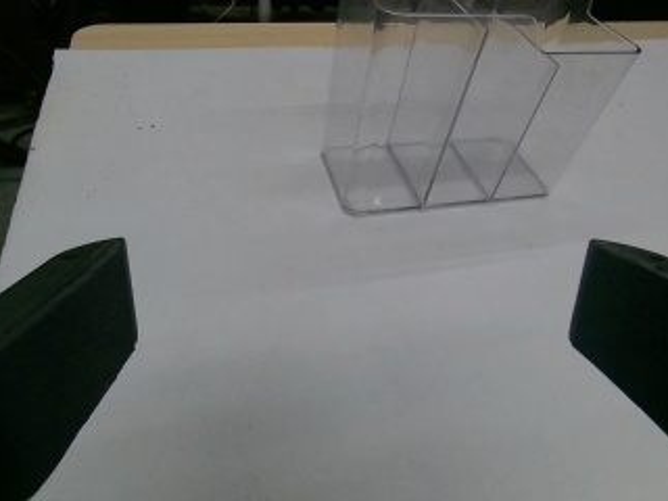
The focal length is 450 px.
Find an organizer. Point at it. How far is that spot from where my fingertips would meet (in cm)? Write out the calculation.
Where the fingertips would meet: at (364, 276), depth ≈ 11.2 cm
Organizer: at (474, 82), depth ≈ 19.6 cm
Ahead = object depth − fingertip depth = 19.6 − 11.2 = 8.4 cm
Right of the fingertips ≈ 5.6 cm
Down from the fingertips ≈ -8.0 cm
Straight-line distance = √(ahead² + right² + down²) = √(8.4² + 5.6² + (-8.0)²) = 12.9 cm
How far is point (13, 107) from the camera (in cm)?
133.0
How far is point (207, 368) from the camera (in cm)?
16.9
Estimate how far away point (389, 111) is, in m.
0.20
